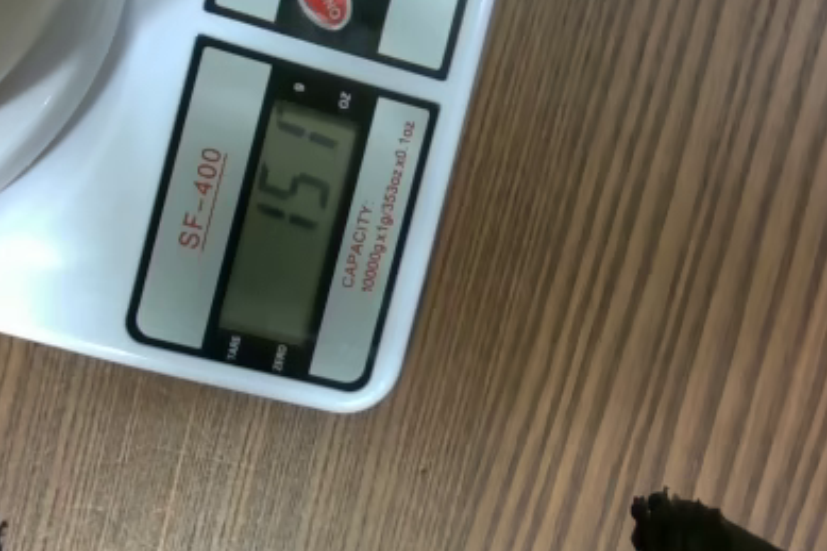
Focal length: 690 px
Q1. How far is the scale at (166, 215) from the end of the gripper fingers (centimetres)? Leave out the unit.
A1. 8

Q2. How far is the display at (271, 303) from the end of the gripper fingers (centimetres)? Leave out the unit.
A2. 7

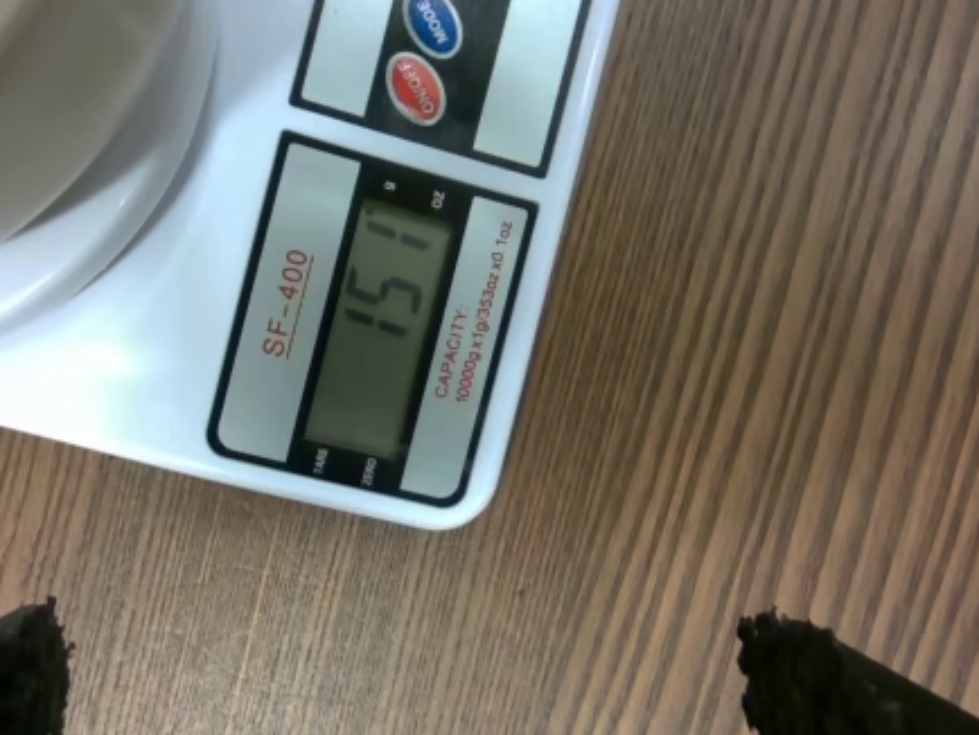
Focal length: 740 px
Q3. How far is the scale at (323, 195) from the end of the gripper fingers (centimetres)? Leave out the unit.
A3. 9

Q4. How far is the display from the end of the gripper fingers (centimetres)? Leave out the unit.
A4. 8

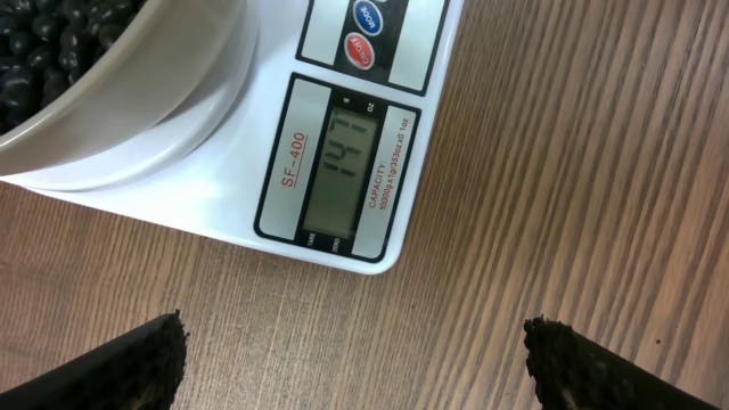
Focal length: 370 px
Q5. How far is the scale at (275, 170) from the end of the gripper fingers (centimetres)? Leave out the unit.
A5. 8

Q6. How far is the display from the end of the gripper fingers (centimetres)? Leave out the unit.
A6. 7

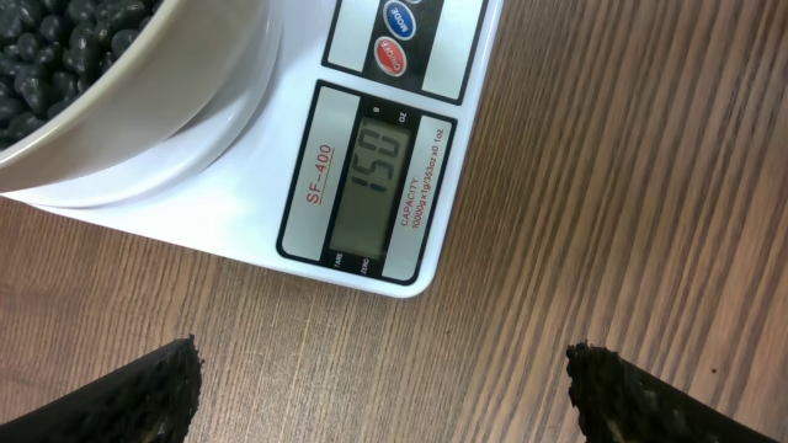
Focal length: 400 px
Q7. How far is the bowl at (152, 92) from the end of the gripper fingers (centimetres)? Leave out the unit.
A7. 8

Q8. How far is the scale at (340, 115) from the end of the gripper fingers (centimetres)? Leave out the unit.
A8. 9

